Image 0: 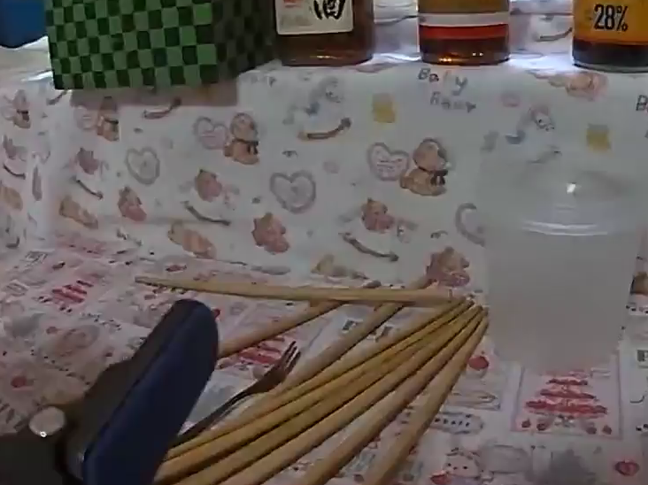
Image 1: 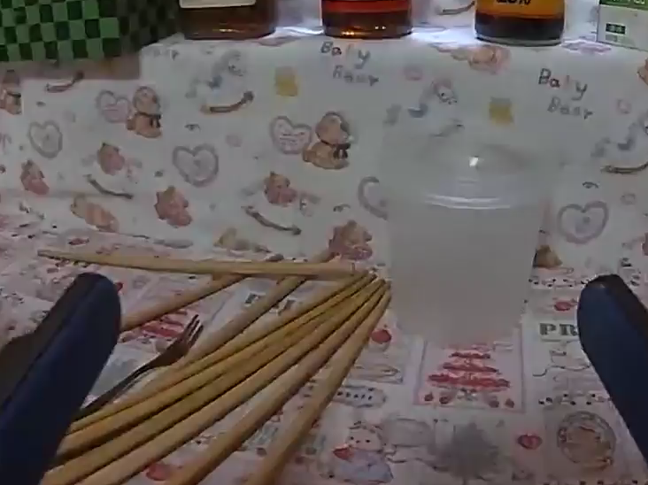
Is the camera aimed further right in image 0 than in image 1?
no

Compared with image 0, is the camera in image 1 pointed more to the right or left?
right

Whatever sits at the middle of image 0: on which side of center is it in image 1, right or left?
left

